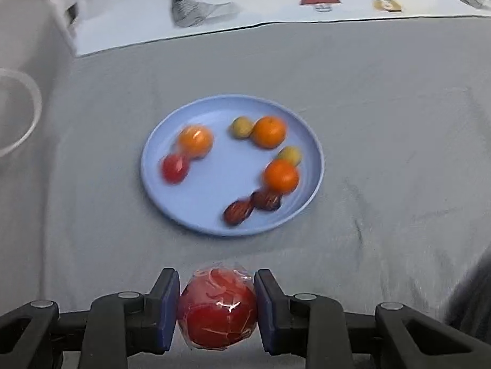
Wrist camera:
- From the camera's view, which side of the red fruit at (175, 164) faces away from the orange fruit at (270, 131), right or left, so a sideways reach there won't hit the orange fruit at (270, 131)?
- Left
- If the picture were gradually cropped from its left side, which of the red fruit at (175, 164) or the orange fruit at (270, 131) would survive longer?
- The orange fruit
